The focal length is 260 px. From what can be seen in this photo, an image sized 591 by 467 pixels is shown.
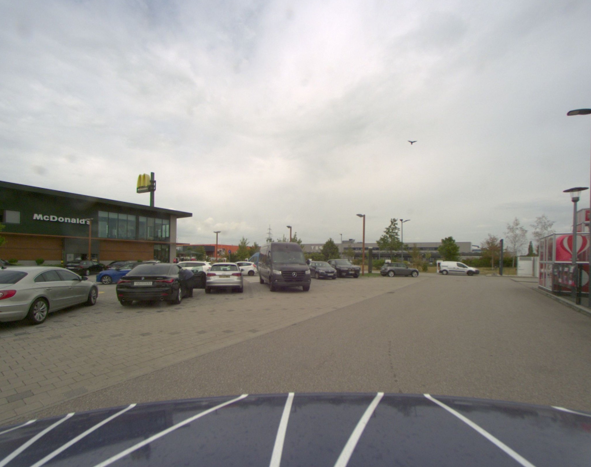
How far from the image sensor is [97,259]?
3500 centimetres

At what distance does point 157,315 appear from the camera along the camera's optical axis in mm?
7856

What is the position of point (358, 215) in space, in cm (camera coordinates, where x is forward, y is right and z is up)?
(2571, 602, 158)

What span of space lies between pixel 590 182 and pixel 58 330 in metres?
15.1

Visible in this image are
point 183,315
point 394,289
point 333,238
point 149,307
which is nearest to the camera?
point 183,315

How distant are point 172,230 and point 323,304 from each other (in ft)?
134

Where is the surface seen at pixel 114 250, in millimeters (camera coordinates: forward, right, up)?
(36796, -25597, -2554)

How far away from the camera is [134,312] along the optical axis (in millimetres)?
8131

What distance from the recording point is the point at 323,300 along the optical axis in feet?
36.1

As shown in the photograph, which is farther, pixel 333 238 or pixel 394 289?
pixel 333 238

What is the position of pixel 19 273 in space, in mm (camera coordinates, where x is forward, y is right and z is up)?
(6434, -6897, -1008)

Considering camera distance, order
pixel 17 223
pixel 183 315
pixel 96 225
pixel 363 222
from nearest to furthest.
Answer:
pixel 183 315 → pixel 363 222 → pixel 17 223 → pixel 96 225

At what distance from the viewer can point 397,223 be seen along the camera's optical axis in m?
29.6

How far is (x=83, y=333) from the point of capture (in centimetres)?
586

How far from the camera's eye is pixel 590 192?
7.97 metres

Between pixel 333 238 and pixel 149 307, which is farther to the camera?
pixel 333 238

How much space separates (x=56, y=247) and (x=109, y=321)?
3447 centimetres

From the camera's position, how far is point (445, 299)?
1096cm

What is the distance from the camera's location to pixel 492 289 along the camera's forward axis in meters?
14.5

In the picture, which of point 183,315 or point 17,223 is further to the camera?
point 17,223

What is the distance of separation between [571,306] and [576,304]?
0.51m

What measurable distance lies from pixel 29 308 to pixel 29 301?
0.18 m

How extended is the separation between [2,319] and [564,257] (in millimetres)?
19081
